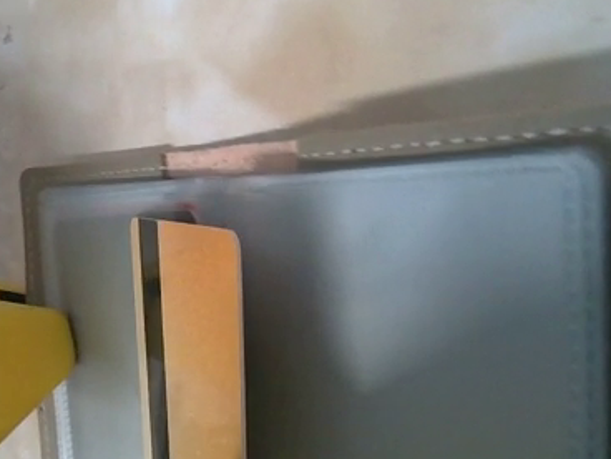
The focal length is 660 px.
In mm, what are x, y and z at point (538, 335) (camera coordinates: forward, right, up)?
(86, 30, -14)

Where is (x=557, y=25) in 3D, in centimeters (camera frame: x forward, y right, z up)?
(8.5, 3.1, 2.5)

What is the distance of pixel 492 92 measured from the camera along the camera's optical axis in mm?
91

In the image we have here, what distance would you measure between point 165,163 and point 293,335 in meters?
0.05

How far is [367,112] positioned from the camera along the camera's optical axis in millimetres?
104

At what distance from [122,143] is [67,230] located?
1.03 inches

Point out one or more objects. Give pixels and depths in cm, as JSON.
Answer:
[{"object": "tan credit card", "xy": [203, 348], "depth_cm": 11.1}]

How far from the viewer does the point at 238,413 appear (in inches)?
4.29

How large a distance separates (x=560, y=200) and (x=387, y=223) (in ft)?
0.08

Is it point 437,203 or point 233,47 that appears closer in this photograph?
point 437,203

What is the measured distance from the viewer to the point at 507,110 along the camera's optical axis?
0.09 m

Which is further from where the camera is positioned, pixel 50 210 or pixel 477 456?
pixel 50 210

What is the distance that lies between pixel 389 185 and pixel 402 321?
20 mm

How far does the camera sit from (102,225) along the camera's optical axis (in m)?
0.14

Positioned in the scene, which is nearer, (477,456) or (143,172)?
(477,456)

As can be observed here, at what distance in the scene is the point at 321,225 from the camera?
0.11 m

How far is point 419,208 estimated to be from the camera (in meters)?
0.09

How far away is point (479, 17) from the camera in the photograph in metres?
0.09
